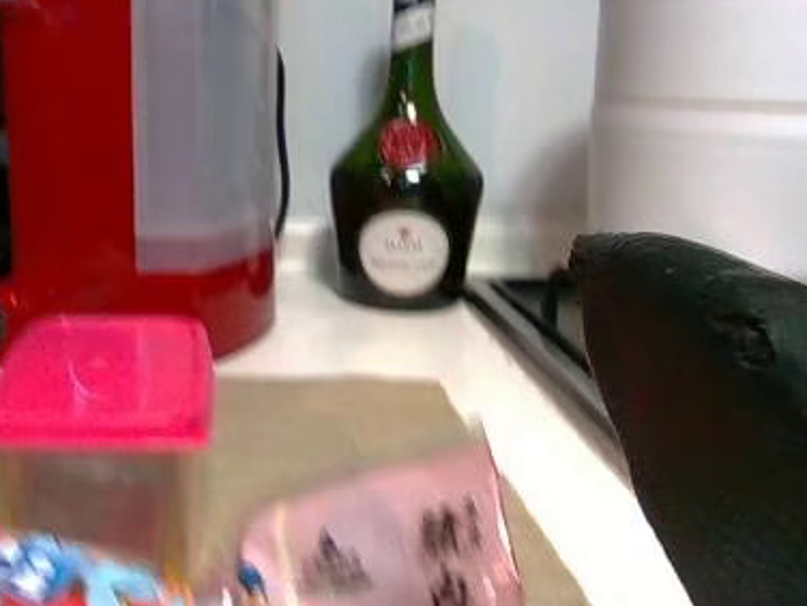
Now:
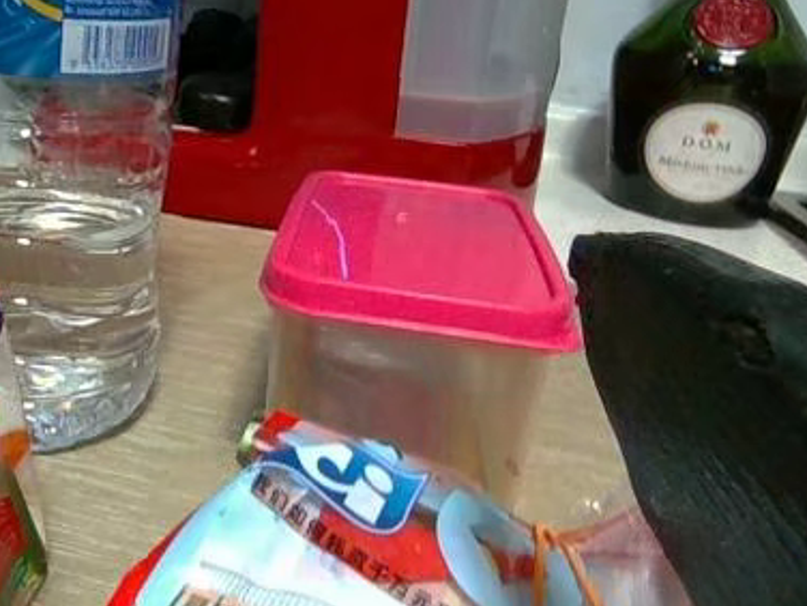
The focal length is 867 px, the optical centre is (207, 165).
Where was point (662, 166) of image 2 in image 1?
[373, 266]
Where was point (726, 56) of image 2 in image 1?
[409, 173]
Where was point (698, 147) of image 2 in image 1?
[397, 247]
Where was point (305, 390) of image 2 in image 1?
[12, 506]
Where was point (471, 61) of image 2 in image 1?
[193, 200]
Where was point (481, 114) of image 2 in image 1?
[208, 244]
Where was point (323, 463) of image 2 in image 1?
out of view
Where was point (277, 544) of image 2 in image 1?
out of view
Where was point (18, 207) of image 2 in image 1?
out of view
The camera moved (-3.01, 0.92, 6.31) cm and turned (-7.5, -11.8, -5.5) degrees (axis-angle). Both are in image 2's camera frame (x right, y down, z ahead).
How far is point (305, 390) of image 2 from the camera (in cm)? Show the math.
In image 1: (12, 506)
Lens distortion: small
With the camera's turn undone = (12, 506) rotated by (7.5, 11.8, 5.5) degrees = (173, 363)
Shift in x = 173 - 305 = -132 px
Pixels from centre = 173 - 207 = -34 px
Depth = (focal length · move right - pixels from centre · move ahead) / shift = (867 · (-3.01) - (-34) · 6.31) / (-132) = (-2609.67 - (-214.54)) / (-132) = -2395.13 / (-132) = 18.1 cm
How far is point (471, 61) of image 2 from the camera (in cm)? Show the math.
In image 1: (193, 200)
Lens distortion: small
With the camera's turn undone = (193, 200) rotated by (7.5, 11.8, 5.5) degrees = (376, 93)
Shift in x = 376 - 471 = -95 px
Pixels from centre = 376 - 207 = 169 px
Depth = (focal length · move right - pixels from centre · move ahead) / shift = (867 · (-3.01) - 169 · 6.31) / (-95) = (-2609.67 - 1066.39) / (-95) = -3676.06 / (-95) = 38.7 cm
